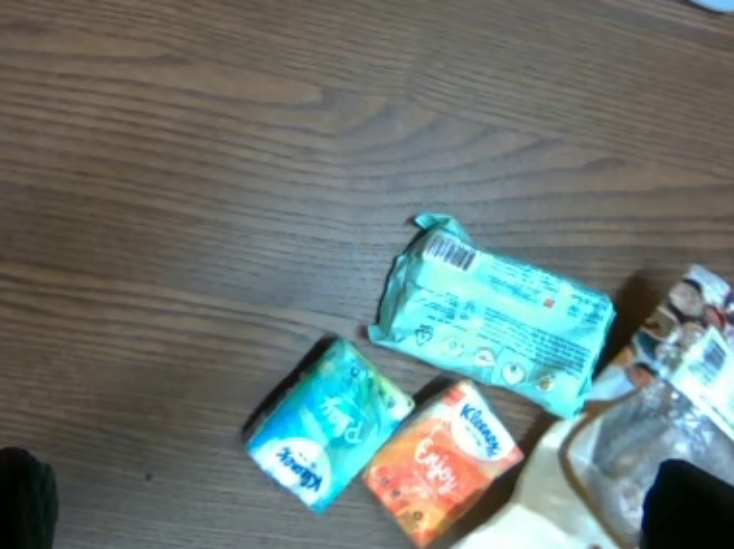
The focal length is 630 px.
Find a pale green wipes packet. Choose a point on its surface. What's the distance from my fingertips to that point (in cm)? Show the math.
Where the fingertips would meet: pixel (337, 487), depth ≈ 9.5 cm
Pale green wipes packet: pixel (484, 314), depth ≈ 33.0 cm
Forward = object depth - fingertip depth = 33.0 - 9.5 = 23.5 cm
Right of the fingertips ≈ 7.5 cm
Down from the fingertips ≈ -0.8 cm
Distance = √(forward² + right² + down²) = √(23.5² + 7.5² + (-0.8)²) = 24.7 cm
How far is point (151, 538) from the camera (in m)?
0.320
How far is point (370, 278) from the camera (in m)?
0.344
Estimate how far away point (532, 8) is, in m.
0.366
